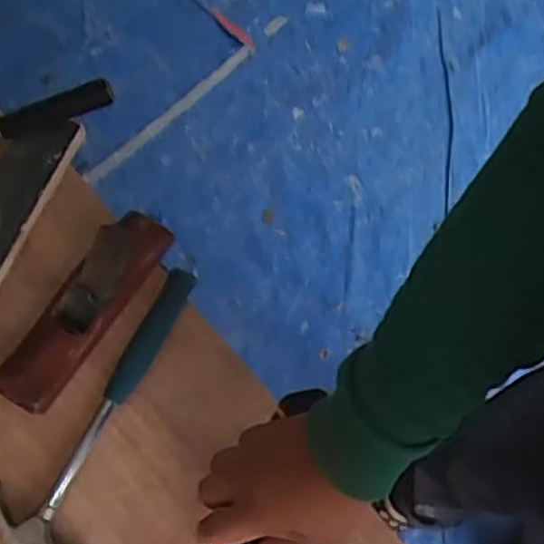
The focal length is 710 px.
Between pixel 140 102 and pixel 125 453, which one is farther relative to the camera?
pixel 140 102

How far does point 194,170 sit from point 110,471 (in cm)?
85.7

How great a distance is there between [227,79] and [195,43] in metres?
0.100

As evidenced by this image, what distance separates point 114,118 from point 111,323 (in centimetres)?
88.6

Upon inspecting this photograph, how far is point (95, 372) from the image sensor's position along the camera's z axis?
0.612 meters

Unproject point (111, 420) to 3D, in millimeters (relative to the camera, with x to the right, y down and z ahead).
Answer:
(-136, 125, 596)

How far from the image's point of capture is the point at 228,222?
4.359ft

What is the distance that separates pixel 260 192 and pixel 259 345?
30.1 centimetres

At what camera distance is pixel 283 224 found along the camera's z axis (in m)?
1.321

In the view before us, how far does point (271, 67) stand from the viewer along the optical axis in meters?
1.450

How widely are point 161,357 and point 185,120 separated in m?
0.881

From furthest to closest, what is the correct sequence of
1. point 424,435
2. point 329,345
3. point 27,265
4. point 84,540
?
point 329,345
point 27,265
point 84,540
point 424,435

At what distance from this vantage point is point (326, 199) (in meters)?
1.345

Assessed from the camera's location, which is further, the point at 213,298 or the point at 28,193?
the point at 213,298

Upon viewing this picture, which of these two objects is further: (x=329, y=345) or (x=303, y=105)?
(x=303, y=105)

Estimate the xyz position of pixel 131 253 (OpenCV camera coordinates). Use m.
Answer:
(-0.120, -0.016, 0.598)

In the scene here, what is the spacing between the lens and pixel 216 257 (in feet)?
4.298

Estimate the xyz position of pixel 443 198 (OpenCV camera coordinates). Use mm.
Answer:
(304, -131, 1256)

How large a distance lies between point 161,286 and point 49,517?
0.672ft

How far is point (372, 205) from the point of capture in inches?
53.99

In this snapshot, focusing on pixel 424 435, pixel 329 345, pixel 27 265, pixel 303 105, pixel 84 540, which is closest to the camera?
pixel 424 435

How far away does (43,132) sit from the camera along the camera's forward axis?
25.94 inches

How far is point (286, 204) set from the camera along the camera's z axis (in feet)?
4.381
